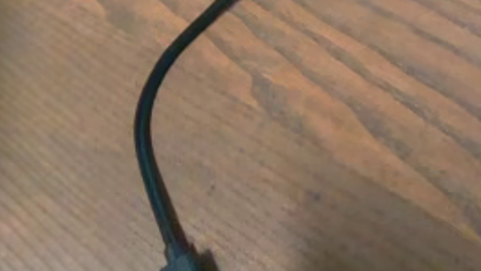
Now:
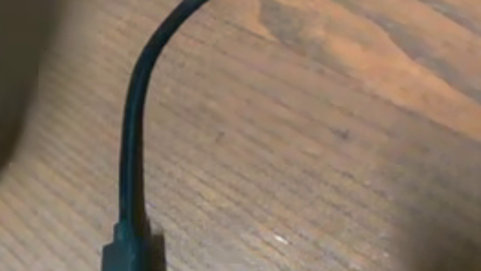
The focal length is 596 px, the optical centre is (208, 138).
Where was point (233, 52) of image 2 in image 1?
[226, 118]
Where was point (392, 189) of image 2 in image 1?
[352, 244]
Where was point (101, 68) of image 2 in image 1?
[110, 122]
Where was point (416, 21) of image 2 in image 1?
[379, 106]
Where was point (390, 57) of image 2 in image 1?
[357, 134]
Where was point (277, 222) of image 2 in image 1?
[256, 265]
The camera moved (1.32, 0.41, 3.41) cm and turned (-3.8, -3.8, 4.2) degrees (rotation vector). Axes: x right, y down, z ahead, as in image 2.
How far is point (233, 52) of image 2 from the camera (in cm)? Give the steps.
Same point in image 1: (226, 118)
Lens distortion: small
Corrected for the turn = (226, 118) rotated by (3.8, 3.8, -4.2) degrees = (263, 75)
Disparity in x = 263 - 233 = 30 px
Pixels from centre = 263 - 208 = 55 px
Depth = (focal length * move right - pixels from centre * move ahead) / disparity = (596 * 1.32 - 55 * 3.41) / 30 = (786.72 - 187.55) / 30 = 599.17 / 30 = 20.0 cm
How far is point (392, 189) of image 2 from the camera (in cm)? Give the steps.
Same point in image 1: (352, 244)
Lens distortion: small
Corrected for the turn = (352, 244) rotated by (3.8, 3.8, -4.2) degrees = (399, 193)
Disparity in x = 399 - 392 = 7 px, too small to triangulate
Depth: about 16.3 cm
